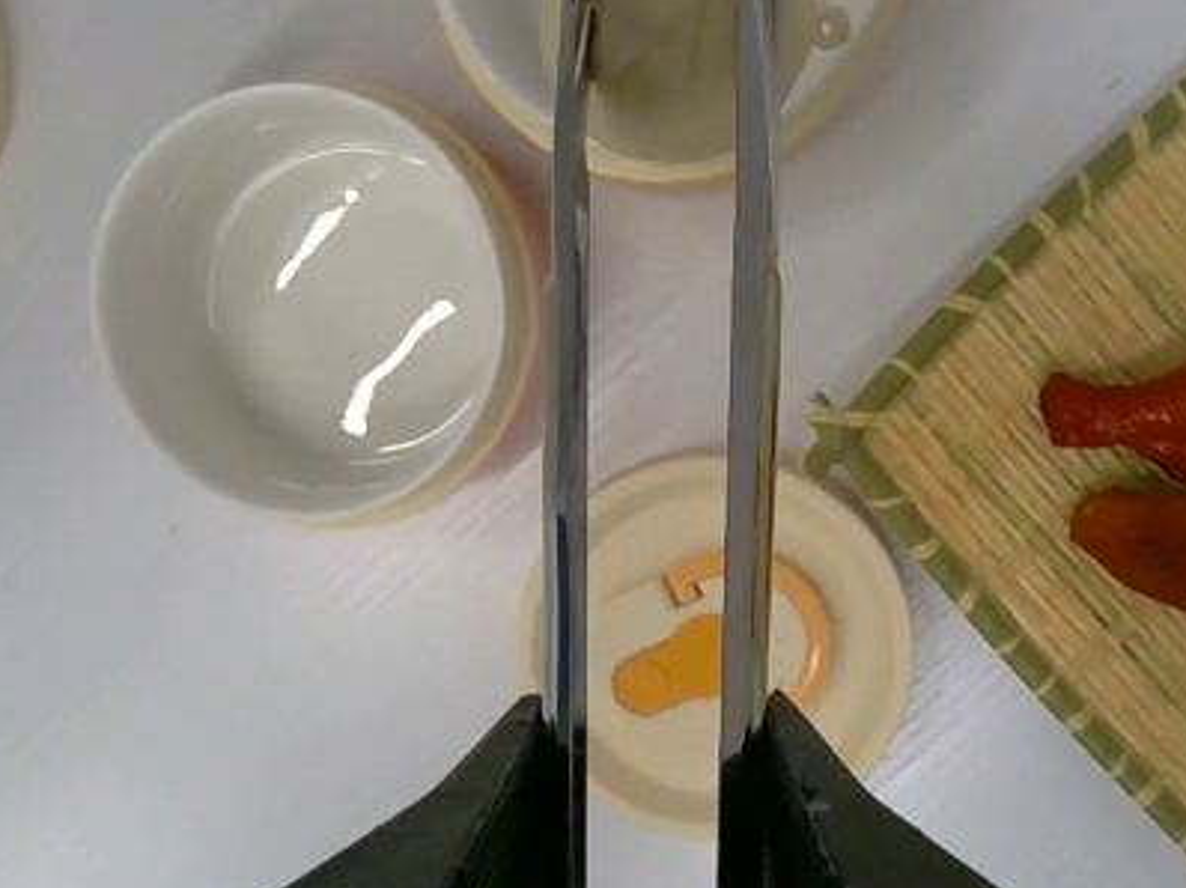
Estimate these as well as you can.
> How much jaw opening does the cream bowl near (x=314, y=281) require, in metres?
0.113 metres
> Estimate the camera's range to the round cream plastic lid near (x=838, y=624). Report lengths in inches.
13.2 inches
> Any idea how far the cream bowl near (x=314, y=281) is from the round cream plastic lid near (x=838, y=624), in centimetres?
17.9 centimetres
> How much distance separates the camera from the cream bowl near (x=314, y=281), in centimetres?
33.3 centimetres
